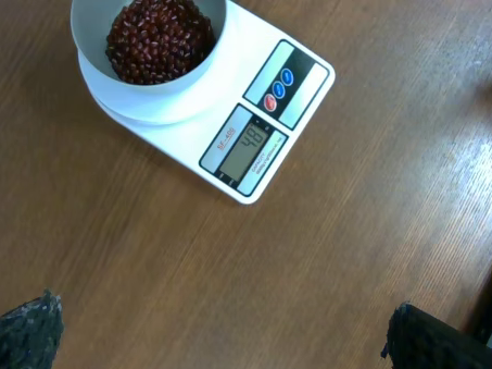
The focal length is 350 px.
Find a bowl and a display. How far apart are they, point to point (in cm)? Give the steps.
Bowl: at (98, 20), depth ≈ 29.0 cm
Display: at (241, 157), depth ≈ 31.8 cm
Gap across the image ≈ 16.3 cm
Depth gap = 31.8 - 29.0 = 2.8 cm
Distance = sqrt(gap across the image^2 + depth gap^2) = sqrt(16.3^2 + 2.8^2) = 16.5 cm
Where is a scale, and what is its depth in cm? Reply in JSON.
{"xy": [226, 125], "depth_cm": 31.9}
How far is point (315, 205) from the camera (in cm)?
33.0
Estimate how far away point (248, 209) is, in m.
0.33
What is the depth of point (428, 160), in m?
0.33
